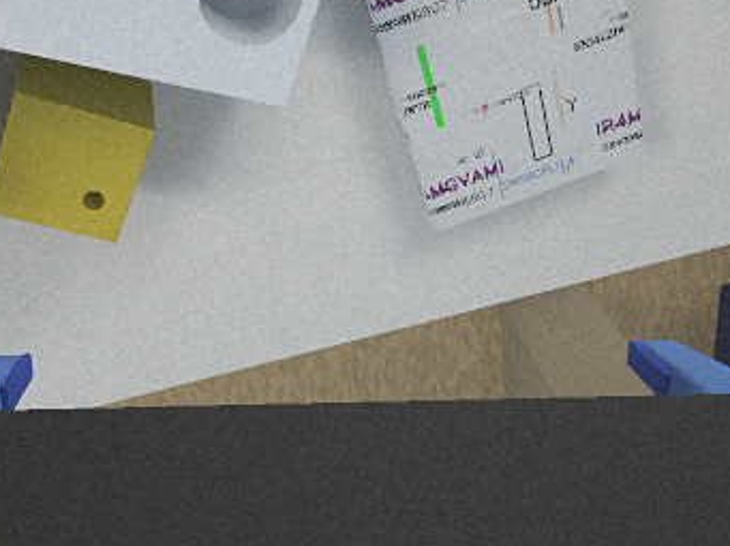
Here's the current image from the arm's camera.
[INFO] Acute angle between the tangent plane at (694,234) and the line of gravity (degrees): 90
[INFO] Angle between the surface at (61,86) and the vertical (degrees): 0
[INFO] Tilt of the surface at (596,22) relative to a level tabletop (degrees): 0
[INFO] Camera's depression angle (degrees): 53
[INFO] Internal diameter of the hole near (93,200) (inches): 0.4
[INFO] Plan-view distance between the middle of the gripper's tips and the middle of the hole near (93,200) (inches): 4.4
